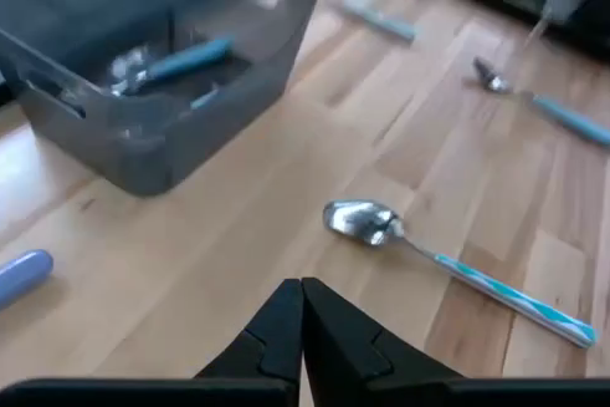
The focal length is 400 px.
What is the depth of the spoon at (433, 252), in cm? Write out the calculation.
Actual size ≈ 17.4 cm
Endpoints: (328, 204), (592, 327)
Size in pixels = sqrt((592 - 328)^2 + (327 - 204)^2) = 291 px
Depth = focal length * actual size / size in pixels = 400 * 17.4 / 291 = 23.9 cm
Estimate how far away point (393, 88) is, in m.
0.376
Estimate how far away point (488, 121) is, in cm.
36.7
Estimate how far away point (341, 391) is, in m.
0.070
